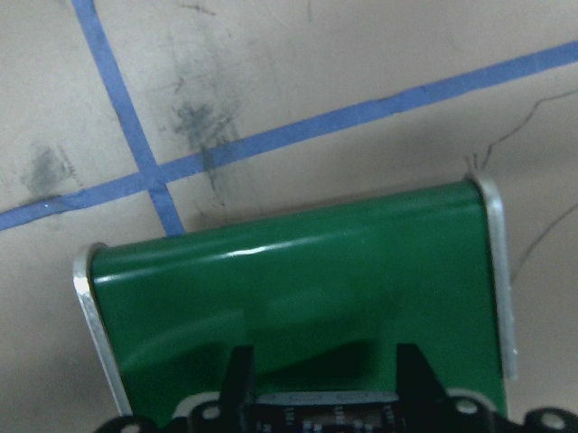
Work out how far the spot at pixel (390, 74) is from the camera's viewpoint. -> Somewhere near 20.9 cm.
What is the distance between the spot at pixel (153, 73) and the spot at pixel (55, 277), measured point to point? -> That's roughly 12.7 cm.
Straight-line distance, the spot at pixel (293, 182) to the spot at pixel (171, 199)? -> Approximately 6.6 cm.
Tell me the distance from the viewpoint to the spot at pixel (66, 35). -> Its depth is about 20.6 cm.
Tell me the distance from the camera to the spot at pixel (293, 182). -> I'd estimate 22.2 cm.
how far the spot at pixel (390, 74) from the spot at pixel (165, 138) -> Close to 11.9 cm.
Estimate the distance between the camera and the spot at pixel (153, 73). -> About 21.0 cm from the camera.
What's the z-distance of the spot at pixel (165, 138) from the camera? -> I'd estimate 21.7 cm.
